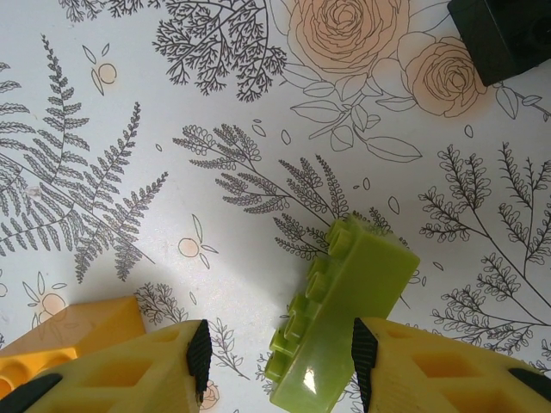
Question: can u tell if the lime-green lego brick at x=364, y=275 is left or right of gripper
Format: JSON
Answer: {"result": "right"}

